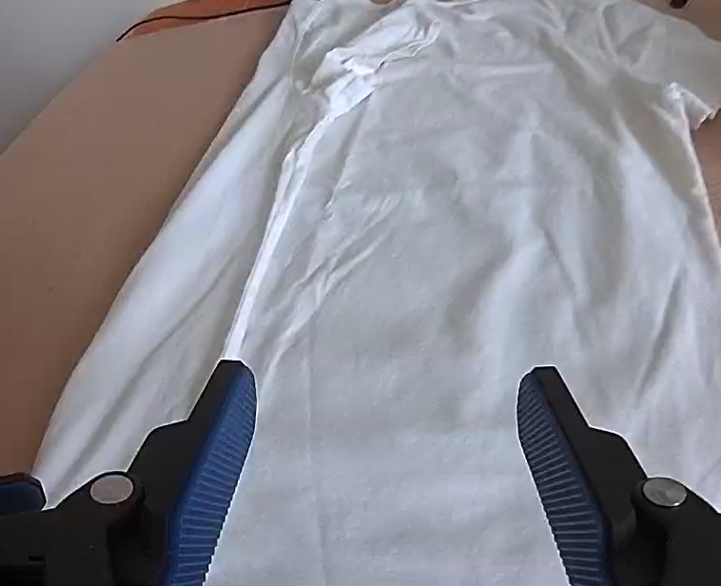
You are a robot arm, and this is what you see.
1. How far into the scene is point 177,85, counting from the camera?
50.8 centimeters
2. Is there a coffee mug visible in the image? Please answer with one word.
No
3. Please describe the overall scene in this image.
A white short-sleeved T-shirt is spread out on a brown surface, with wrinkles and a folded area on its left side. Two black gripper jaws with ridged blue pads extend into the view from the bottom. A thin dark cable and part of a pale wall are visible at the upper left.
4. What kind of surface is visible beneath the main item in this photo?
A flat, brown surface.
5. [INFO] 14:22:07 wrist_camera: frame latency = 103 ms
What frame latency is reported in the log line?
The reported frame latency is 103 ms.
